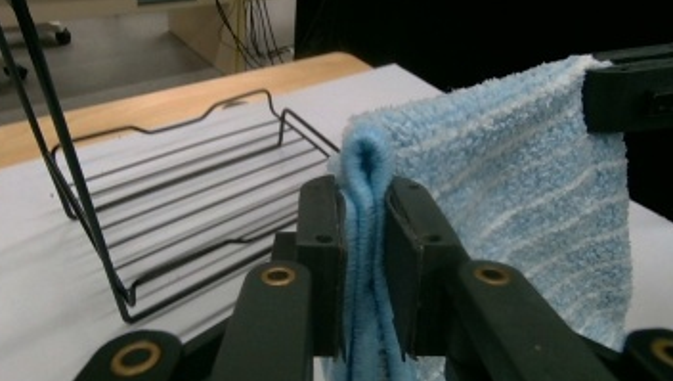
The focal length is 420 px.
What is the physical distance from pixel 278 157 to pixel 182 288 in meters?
0.166

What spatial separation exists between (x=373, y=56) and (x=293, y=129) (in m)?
1.164

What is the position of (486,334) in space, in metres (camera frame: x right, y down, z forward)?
(0.021, 0.020, 0.059)

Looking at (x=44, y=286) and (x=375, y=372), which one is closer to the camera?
(x=375, y=372)

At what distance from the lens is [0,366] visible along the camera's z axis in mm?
219

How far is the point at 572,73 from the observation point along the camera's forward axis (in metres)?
0.154

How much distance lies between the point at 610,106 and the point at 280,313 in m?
0.152

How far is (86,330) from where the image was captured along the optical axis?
0.243 metres

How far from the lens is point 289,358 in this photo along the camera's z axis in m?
0.052

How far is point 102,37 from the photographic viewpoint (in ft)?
5.955

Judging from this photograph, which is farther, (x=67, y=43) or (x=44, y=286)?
(x=67, y=43)

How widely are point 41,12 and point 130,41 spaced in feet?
2.357

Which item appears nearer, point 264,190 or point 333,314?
point 333,314

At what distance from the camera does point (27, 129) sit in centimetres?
39.6

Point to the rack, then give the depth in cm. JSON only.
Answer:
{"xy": [188, 217], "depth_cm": 32.5}

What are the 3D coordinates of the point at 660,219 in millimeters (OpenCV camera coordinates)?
(331, 29, 438)

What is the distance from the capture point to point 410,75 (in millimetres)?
603

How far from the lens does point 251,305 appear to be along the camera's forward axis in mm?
62
